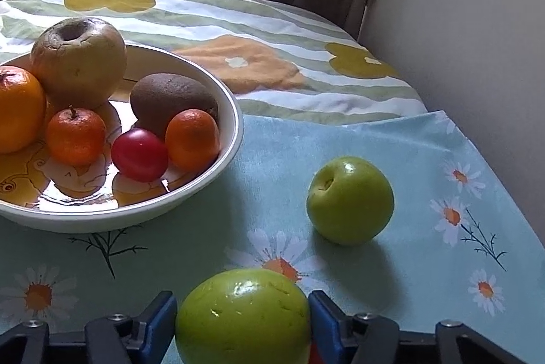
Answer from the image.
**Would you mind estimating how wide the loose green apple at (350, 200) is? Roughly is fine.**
5 cm.

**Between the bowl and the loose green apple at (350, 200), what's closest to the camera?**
The bowl.

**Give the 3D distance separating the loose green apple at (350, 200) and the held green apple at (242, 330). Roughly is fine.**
12 cm.

